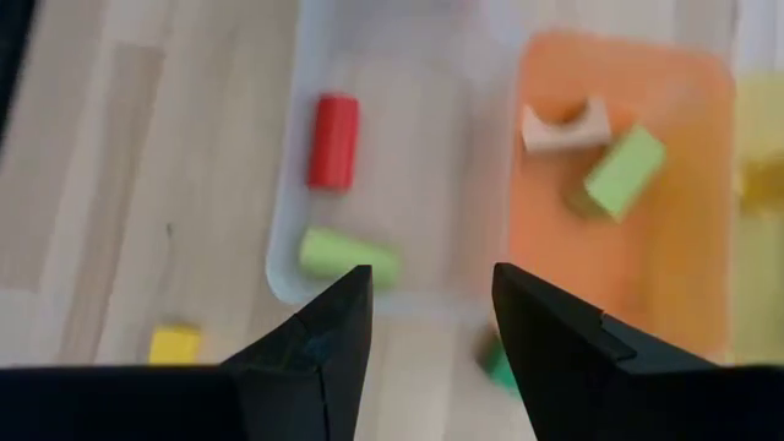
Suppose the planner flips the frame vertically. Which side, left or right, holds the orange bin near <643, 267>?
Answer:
right
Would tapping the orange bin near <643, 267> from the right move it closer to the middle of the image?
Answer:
yes
